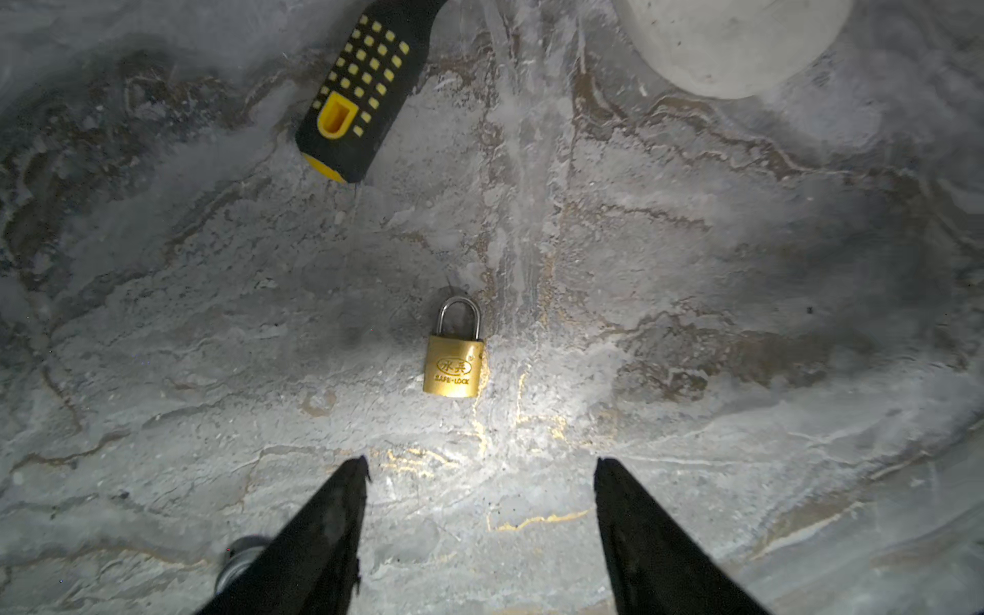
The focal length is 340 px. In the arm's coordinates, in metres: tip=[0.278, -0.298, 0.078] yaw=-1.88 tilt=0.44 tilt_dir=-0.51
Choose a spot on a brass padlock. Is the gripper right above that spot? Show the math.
Brass padlock: pixel (454, 367)
Spot straight below the gripper: (466, 398)
Gap right in the image ≈ -0.005 m
Gap up in the image ≈ 0.017 m
Image right, in the arm's axes = (cos(yaw), sin(yaw)) = (cos(-1.88), sin(-1.88)) = (-0.304, -0.953)
Image up, in the arm's axes = (-sin(yaw), cos(yaw)) = (0.953, -0.304)
Move = gap right · image right + gap up · image up = -0.005 · (-0.304, -0.953) + 0.017 · (0.953, -0.304) = (0.018, 0.000) m
Target = tip + move = (0.278, -0.298) + (0.018, 0.000) = (0.296, -0.298) m
Distance to move = √(0.018² + 0.000²) = 0.018 m
Lined up (within 0.02 m)? 0.018 < 0.02, so yes
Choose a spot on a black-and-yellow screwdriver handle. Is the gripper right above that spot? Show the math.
Black-and-yellow screwdriver handle: pixel (362, 90)
Spot straight below the gripper: (466, 398)
Gap right in the image ≈ -0.038 m
Gap up in the image ≈ 0.116 m
Image right, in the arm's axes = (cos(yaw), sin(yaw)) = (cos(-1.88), sin(-1.88)) = (-0.304, -0.953)
Image up, in the arm's axes = (-sin(yaw), cos(yaw)) = (0.953, -0.304)
Move = gap right · image right + gap up · image up = -0.038 · (-0.304, -0.953) + 0.116 · (0.953, -0.304) = (0.122, 0.001) m
Target = tip + move = (0.278, -0.298) + (0.122, 0.001) = (0.400, -0.297) m
Distance to move = √(0.122² + 0.001²) = 0.122 m
Lined up (within 0.02 m)? 0.122 ≥ 0.02, so no
